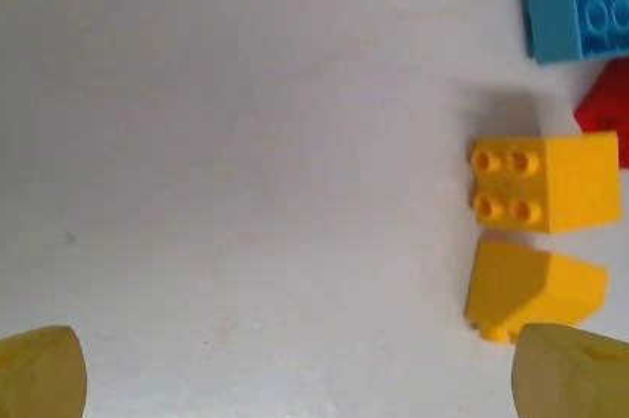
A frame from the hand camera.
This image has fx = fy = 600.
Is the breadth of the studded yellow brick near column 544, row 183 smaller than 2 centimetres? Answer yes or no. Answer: No.
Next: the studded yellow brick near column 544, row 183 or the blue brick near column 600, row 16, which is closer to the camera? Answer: studded yellow brick
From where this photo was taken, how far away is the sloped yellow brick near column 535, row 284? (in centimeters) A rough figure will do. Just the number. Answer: 19
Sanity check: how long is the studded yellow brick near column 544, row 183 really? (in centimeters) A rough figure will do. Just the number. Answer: 5
